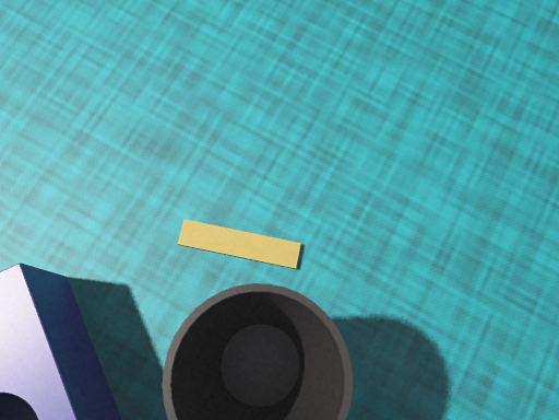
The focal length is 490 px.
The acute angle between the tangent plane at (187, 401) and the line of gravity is 7 deg.
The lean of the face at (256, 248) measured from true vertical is 90 deg.
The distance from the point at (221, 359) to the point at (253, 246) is 65 millimeters.
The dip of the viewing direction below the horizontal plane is 76 deg.
